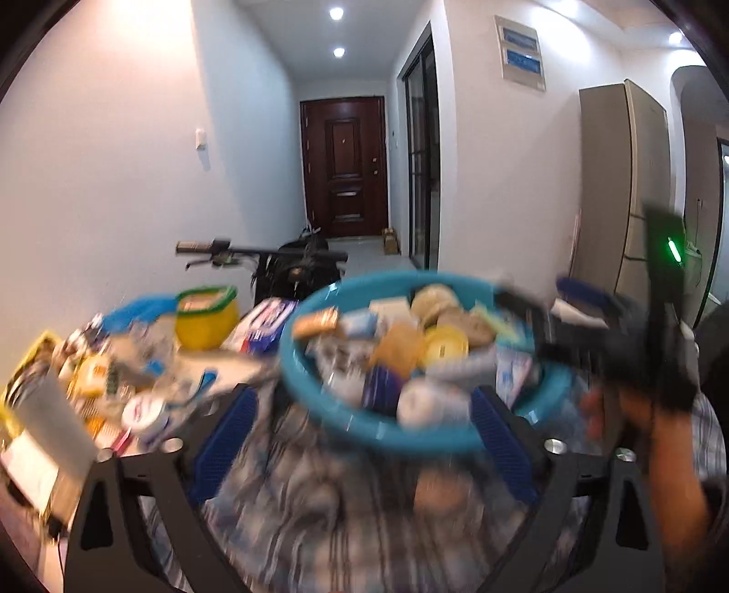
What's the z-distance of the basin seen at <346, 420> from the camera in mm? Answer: 200 mm.
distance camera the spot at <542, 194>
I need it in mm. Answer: 1337 mm.
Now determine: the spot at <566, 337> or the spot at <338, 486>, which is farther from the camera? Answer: The spot at <338, 486>.
